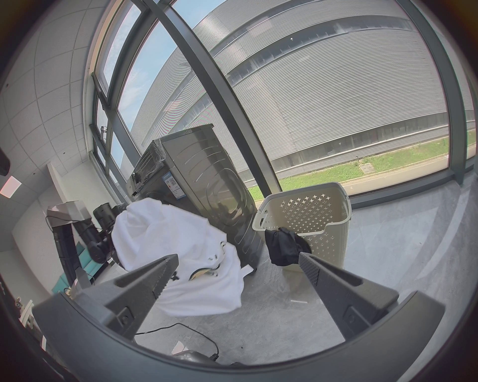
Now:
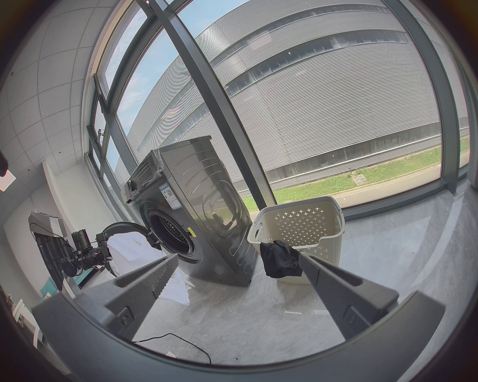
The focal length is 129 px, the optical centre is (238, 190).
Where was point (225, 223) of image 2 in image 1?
[230, 211]
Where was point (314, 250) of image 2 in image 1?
[320, 238]
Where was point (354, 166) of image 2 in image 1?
[361, 154]
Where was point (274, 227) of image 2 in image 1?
[280, 215]
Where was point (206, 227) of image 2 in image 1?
[211, 216]
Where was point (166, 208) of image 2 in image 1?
[171, 199]
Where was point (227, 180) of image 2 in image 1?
[231, 168]
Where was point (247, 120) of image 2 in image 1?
[250, 109]
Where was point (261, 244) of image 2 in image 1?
[266, 231]
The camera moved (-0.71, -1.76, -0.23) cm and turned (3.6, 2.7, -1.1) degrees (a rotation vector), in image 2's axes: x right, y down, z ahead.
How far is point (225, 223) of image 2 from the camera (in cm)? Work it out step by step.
In image 1: (230, 211)
Lens distortion: small
Without the rotation = (230, 211) rotated by (-3.6, -2.7, 1.1) degrees = (223, 219)
Disparity in y = 219 - 223 = -4 px, too small to triangulate
Depth by eye ≈ 64.2 cm
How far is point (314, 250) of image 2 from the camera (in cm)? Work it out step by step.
In image 1: (320, 238)
Lens distortion: too large to triangulate
Depth by eye ≈ 38.7 cm
